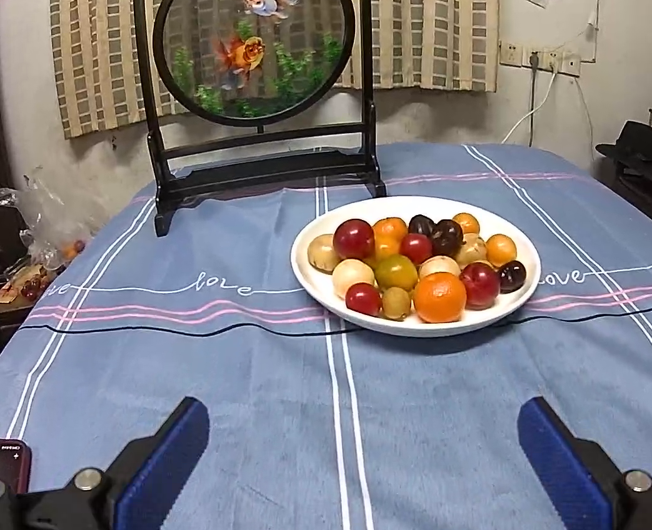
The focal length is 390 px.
- is the surface at (375,73) closer than 60 cm to the camera
[1] No
[2] Yes
- 1
- Work out how far the surface at (228,297) is from the camera's viewpoint.
[1] 38 cm
[2] 21 cm
- 1
- So is the surface at (580,107) further from the camera than 200 cm, would you say?
[1] No
[2] Yes
- 1
- I want the depth gap: how far behind the surface at (604,398) is the surface at (491,117)?
[1] 38 cm
[2] 60 cm
[3] 94 cm
- 3
- is the surface at (250,94) closer than 70 cm to the camera
[1] No
[2] Yes
- 2
- Work out how far the surface at (325,390) is from the camera's viewpoint.
[1] 28 cm
[2] 131 cm
[3] 60 cm
[4] 13 cm
- 1
- Please give distance of the surface at (250,94) from the surface at (375,73).
[1] 144 cm
[2] 217 cm
[3] 64 cm
[4] 96 cm
- 3
